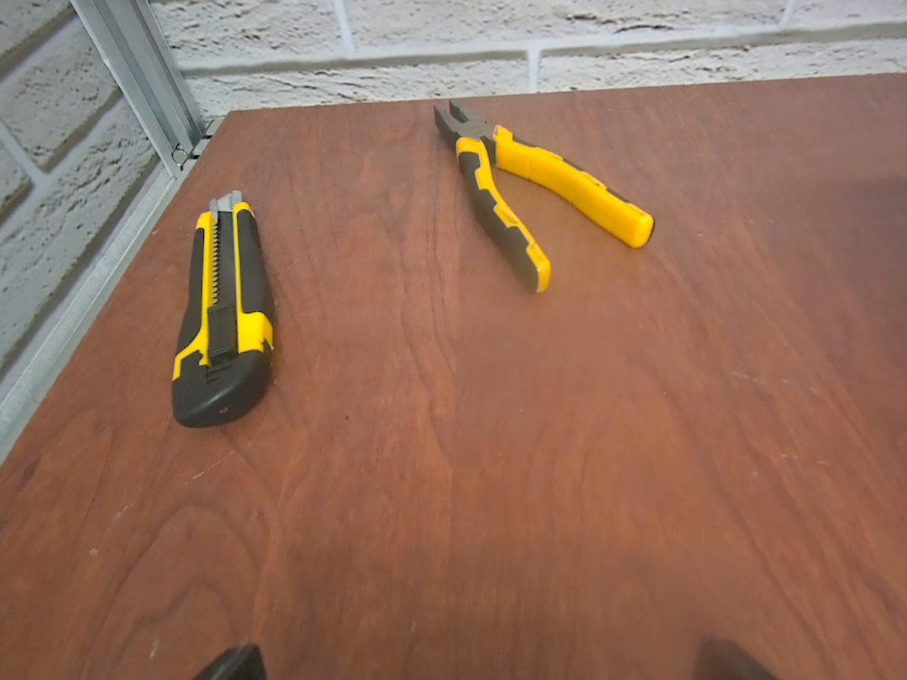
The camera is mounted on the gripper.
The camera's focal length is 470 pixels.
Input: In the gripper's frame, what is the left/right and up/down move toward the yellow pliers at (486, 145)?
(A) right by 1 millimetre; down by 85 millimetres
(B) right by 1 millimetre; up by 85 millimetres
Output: B
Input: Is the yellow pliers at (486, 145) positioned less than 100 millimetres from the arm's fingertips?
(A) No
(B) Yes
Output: A
